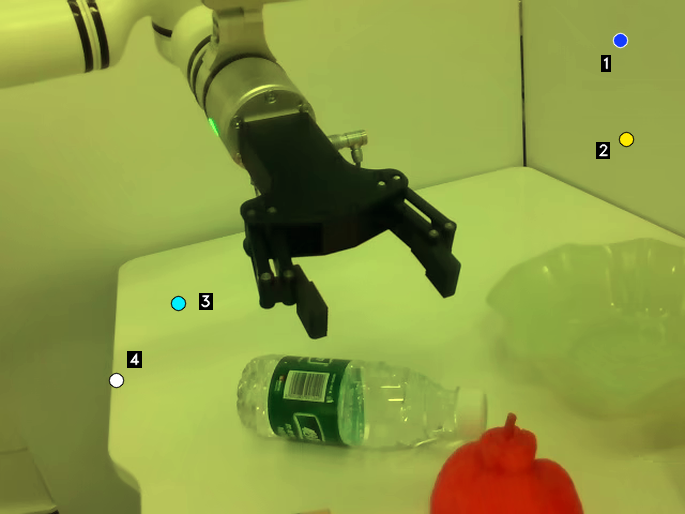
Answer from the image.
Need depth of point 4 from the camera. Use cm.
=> 60.3
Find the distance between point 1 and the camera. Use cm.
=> 71.2
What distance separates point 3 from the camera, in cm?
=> 72.4
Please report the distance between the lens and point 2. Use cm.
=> 74.5
